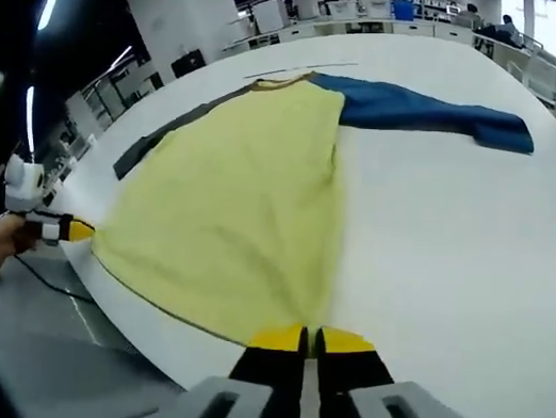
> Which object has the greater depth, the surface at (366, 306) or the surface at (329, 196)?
surface at (329, 196)
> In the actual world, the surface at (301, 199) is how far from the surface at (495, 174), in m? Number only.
0.189
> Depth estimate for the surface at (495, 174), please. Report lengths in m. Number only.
0.133
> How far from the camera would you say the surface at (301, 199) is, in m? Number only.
0.178
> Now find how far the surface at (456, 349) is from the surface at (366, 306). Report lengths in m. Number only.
0.065
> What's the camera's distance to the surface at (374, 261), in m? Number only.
0.132
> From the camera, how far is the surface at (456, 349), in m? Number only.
0.078
